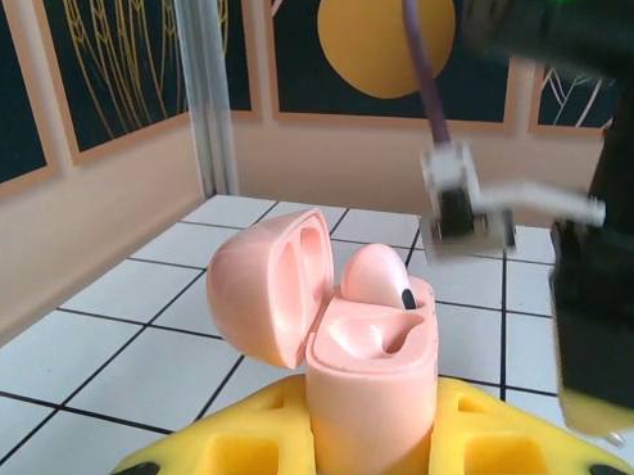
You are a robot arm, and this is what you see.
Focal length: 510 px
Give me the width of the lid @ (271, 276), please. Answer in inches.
0.9 in

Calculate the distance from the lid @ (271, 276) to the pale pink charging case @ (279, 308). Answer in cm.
0.6 cm

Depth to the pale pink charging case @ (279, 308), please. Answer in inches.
3.2 in

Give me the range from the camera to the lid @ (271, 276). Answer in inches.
3.2 in

